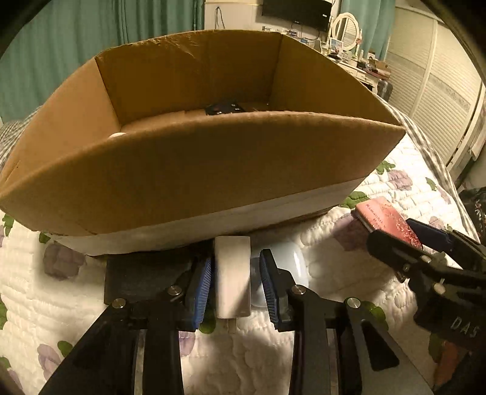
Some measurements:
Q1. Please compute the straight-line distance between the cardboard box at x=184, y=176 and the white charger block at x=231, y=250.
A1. 6.4cm.

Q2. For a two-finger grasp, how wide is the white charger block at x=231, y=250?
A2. 2.1cm.

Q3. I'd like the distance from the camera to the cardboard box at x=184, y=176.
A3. 5.5cm.

